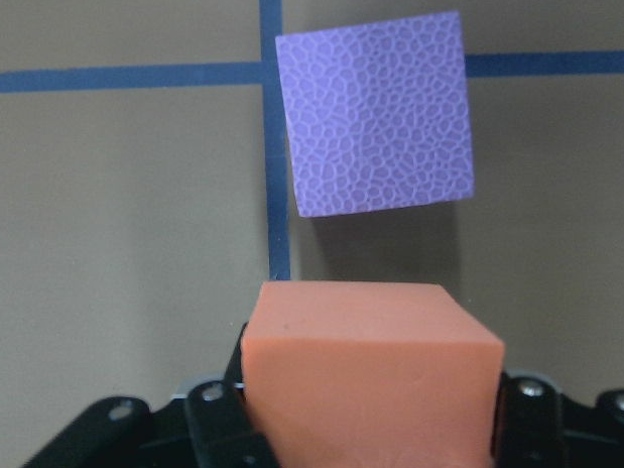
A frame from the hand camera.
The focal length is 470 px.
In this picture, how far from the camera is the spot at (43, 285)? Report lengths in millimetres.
231 mm
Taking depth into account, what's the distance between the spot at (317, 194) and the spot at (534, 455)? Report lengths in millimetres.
97 mm
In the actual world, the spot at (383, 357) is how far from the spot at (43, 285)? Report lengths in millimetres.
189 mm
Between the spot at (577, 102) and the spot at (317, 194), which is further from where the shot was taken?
the spot at (577, 102)
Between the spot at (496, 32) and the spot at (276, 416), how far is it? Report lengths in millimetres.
186 mm
